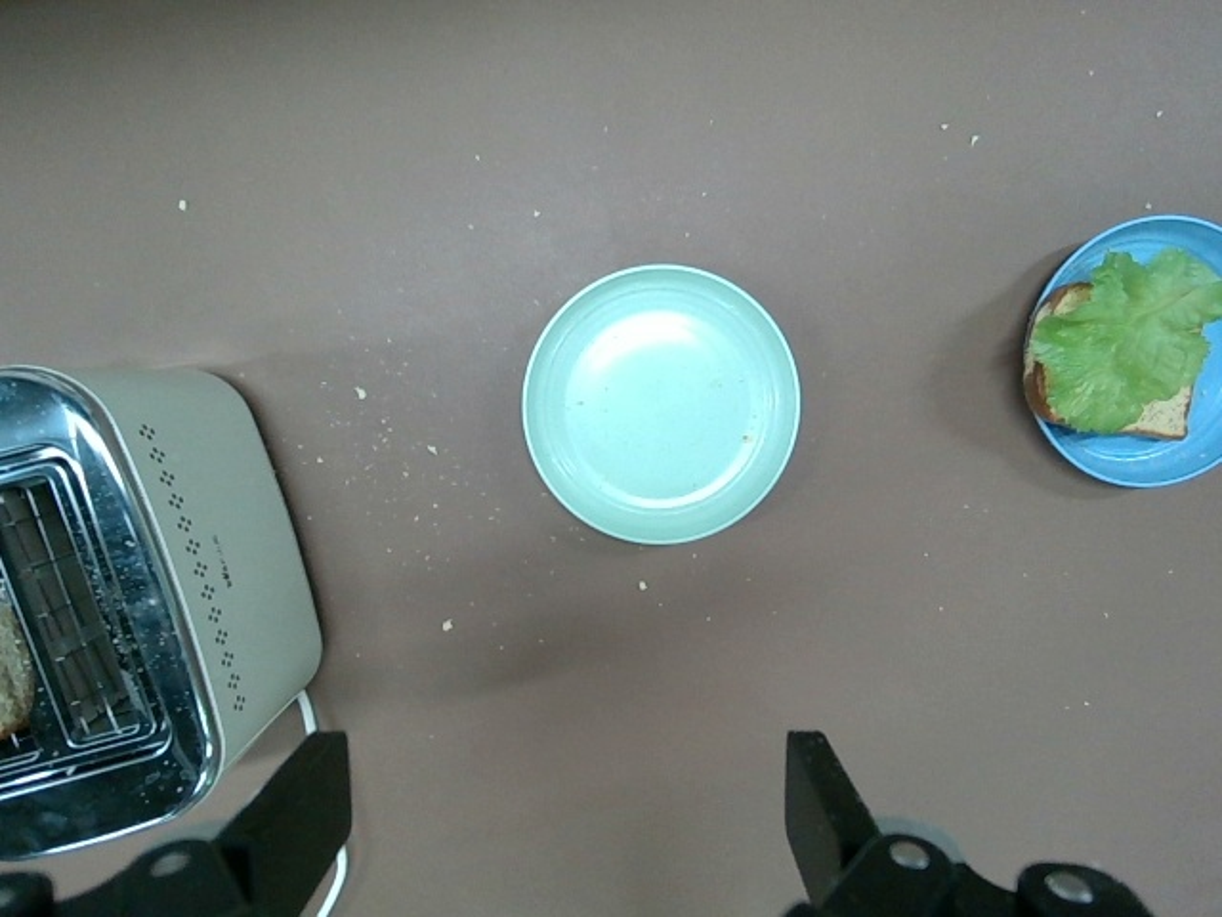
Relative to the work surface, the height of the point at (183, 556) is 157 millimetres.
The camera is 548 millimetres above the work surface.
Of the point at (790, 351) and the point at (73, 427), the point at (73, 427) is higher.
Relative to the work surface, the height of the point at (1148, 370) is 54 millimetres.
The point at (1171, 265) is 46 millimetres above the work surface.
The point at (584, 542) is 0 millimetres above the work surface.
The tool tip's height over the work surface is 392 millimetres.
